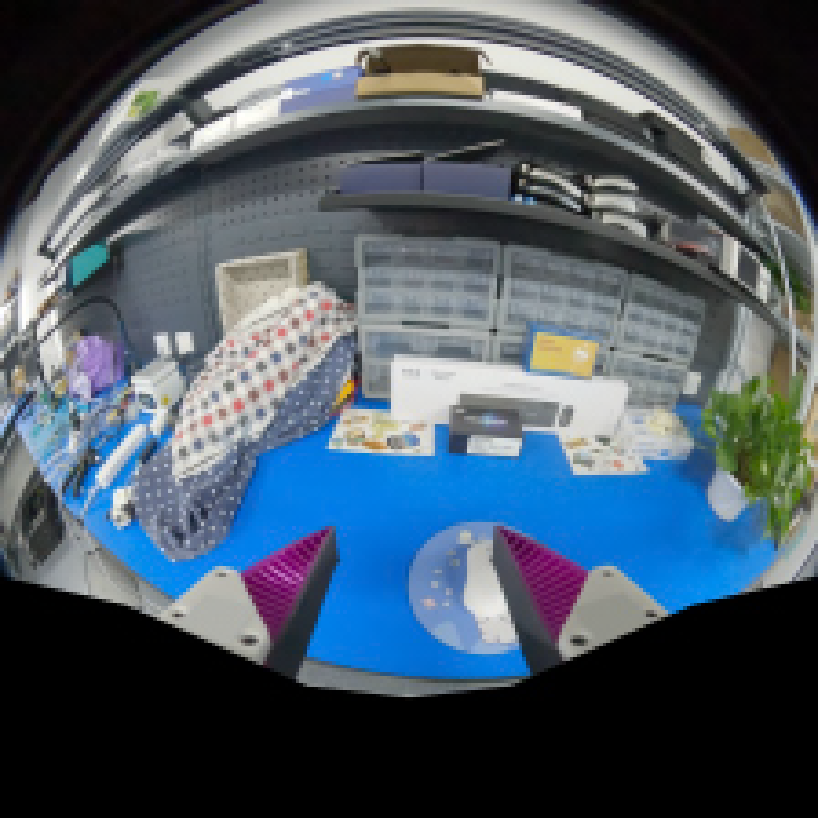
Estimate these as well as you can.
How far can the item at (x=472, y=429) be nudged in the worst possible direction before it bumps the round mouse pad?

16.5 centimeters.

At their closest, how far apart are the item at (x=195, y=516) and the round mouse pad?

27.6 centimeters.

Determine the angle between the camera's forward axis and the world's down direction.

57 degrees.

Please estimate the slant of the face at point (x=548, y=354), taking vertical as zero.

1 degree.

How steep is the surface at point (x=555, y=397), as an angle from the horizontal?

88 degrees.

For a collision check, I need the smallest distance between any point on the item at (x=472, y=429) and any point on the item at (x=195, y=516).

22.8 centimeters.

